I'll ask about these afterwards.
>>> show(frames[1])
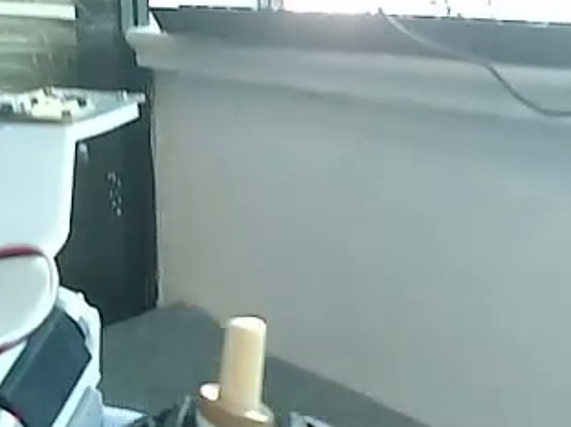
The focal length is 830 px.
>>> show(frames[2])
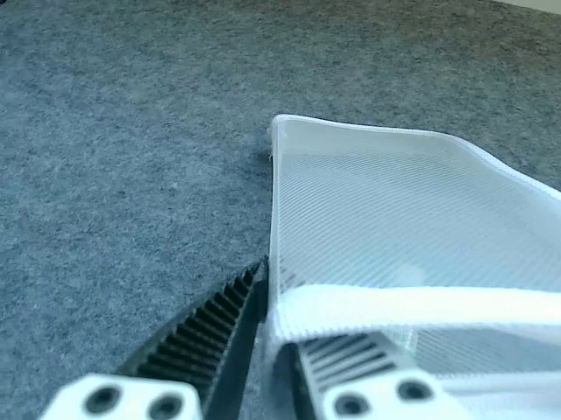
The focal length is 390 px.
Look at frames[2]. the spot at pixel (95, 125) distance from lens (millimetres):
304
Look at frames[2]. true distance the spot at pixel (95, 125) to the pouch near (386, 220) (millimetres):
227
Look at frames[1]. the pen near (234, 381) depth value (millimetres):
126
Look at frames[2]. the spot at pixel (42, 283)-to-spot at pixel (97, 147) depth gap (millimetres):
58
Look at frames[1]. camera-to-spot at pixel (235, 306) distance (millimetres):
798
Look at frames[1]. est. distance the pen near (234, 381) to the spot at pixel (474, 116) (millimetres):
485
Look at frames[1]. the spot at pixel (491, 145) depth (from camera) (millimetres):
576
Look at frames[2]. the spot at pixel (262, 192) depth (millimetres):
263
